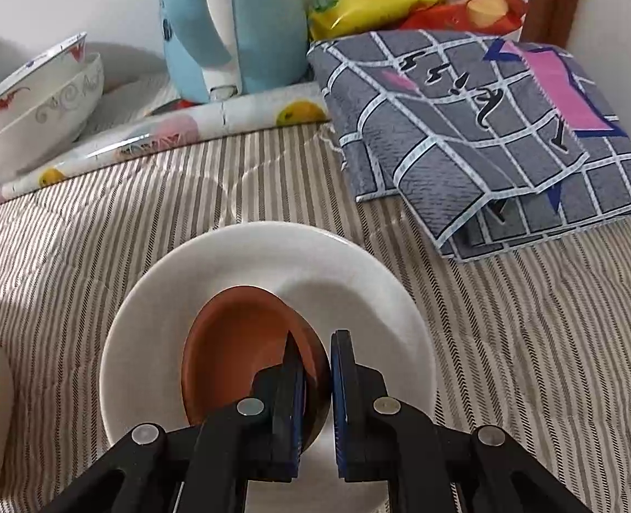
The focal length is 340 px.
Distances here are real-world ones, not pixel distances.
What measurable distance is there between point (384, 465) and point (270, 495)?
68 mm

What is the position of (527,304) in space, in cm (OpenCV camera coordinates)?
(12.8, 2.9, 17.4)

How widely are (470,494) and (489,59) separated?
0.891 ft

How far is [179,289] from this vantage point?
133 mm

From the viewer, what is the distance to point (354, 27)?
0.273 meters

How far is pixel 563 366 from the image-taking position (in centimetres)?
15.0

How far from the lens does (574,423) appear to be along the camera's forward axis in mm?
132

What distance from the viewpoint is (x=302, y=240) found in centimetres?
13.6

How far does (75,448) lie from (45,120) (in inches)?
10.92

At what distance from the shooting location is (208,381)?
121mm

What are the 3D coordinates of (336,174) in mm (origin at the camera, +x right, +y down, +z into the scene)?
(15, -58, 236)

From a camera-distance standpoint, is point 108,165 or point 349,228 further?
point 108,165

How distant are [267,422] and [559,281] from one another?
8.00 inches

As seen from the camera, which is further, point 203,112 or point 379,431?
point 203,112

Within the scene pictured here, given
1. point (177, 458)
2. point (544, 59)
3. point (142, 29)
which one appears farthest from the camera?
point (142, 29)

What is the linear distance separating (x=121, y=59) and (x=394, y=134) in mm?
400

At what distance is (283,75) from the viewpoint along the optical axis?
10.90 inches

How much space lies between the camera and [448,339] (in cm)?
16.8

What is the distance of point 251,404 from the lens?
8.0cm

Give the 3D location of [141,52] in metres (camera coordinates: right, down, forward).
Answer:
(-0.229, -0.267, 0.344)

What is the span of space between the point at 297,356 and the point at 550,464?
0.153m

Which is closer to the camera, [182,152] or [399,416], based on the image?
[399,416]

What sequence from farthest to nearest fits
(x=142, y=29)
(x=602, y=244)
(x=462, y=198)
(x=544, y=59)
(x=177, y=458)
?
(x=142, y=29) → (x=544, y=59) → (x=602, y=244) → (x=462, y=198) → (x=177, y=458)
